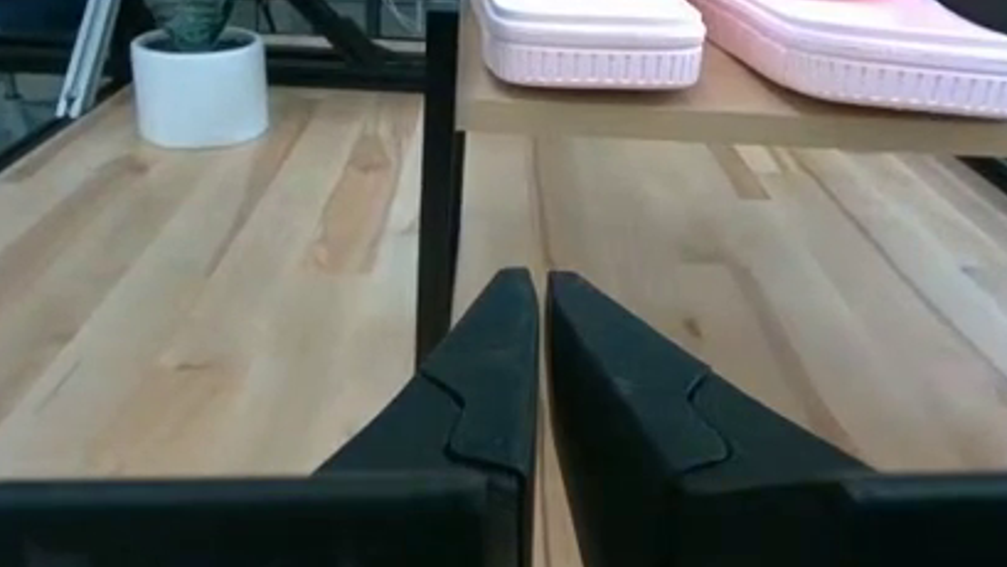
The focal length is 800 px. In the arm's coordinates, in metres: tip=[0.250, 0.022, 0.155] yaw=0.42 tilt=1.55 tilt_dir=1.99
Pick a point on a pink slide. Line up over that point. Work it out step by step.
Pink slide: at (838, 33)
Going straight down, the gripper lands: below the image
Offset right in the image ≈ 0.106 m
Offset up in the image ≈ 0.164 m
Image right, in the arm's axes = (cos(yaw), sin(yaw)) = (cos(0.42), sin(0.42)) = (0.913, 0.408)
Image up, in the arm's axes = (-sin(yaw), cos(yaw)) = (-0.408, 0.913)
Move = offset right · image right + offset up · image up = 0.106 · (0.913, 0.408) + 0.164 · (-0.408, 0.913) = (0.030, 0.193) m
Goal = tip + move = (0.250, 0.022) + (0.030, 0.193) = (0.280, 0.215) m
Length of the move = √(0.030² + 0.193²) = 0.195 m
Lined up before moving (within 0.02 m)? 0.195 ≥ 0.02, so no
